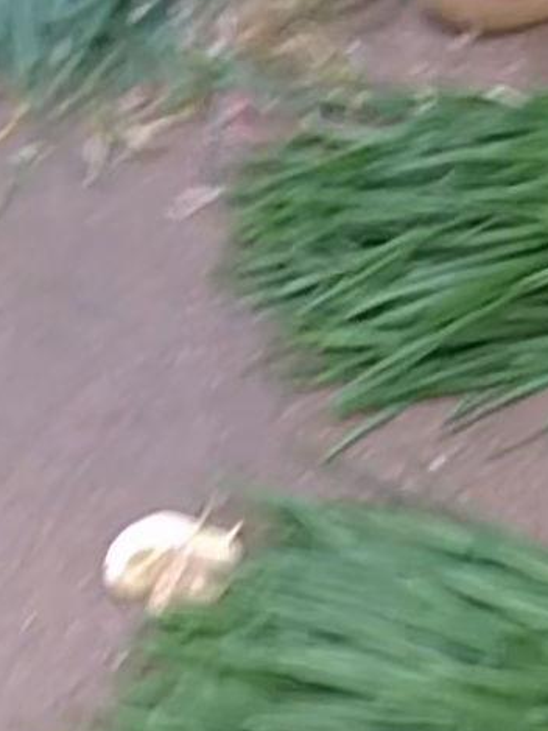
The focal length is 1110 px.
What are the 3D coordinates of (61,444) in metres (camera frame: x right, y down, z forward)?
(-0.164, 0.063, 0.860)

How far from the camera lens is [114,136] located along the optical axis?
3.680 ft

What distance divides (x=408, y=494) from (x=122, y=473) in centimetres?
21.5

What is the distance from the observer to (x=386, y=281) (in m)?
0.911

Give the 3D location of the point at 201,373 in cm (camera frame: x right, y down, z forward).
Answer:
(-5.7, 0.8, 88.7)

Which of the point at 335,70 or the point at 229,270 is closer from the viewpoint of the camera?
the point at 229,270

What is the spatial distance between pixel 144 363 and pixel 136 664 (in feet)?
0.910

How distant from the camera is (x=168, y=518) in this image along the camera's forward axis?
31.45 inches

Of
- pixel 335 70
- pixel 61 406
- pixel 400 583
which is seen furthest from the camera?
pixel 335 70

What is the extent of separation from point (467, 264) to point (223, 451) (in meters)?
0.249

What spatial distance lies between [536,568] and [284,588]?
0.547ft

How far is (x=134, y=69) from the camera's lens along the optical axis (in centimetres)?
117.3

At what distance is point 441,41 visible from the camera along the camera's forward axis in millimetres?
1183

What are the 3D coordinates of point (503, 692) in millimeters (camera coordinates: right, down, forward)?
(130, 184, 607)

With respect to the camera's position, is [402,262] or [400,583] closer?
[400,583]

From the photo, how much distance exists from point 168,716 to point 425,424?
0.994ft

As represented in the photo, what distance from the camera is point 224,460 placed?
2.727 ft

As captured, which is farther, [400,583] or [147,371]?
[147,371]

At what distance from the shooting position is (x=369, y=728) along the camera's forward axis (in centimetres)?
61.3

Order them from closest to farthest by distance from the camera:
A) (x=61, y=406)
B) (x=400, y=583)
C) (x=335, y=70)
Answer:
(x=400, y=583) < (x=61, y=406) < (x=335, y=70)

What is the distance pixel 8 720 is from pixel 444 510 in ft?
1.103

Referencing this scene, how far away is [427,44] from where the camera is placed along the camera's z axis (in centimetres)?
117.7

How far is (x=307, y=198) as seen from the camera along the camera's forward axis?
100.6cm
